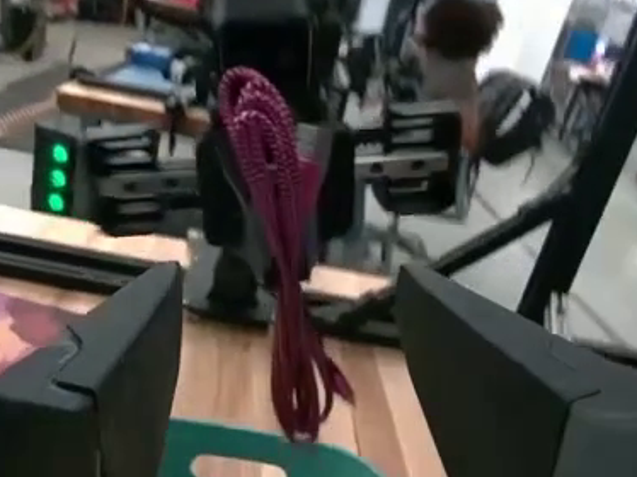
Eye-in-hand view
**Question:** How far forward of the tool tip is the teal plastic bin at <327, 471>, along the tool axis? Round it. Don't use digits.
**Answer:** sixteen centimetres

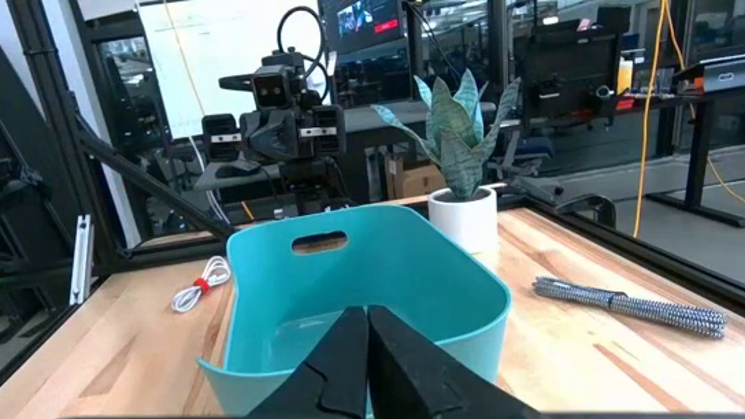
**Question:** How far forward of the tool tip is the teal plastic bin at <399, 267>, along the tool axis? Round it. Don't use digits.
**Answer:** thirty-one centimetres

